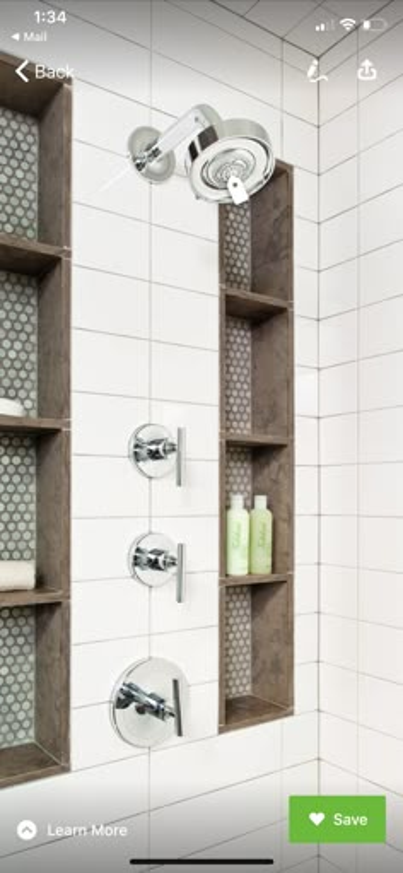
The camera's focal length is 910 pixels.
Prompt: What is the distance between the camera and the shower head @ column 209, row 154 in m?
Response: Roughly 1.55 m.

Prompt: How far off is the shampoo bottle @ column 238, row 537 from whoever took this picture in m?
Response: Approximately 1.96 m.

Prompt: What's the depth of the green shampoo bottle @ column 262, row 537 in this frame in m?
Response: Roughly 2.01 m.

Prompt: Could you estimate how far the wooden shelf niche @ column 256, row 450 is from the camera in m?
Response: Estimated at 2.11 m.

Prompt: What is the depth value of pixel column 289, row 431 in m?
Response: I'd say 2.04 m.

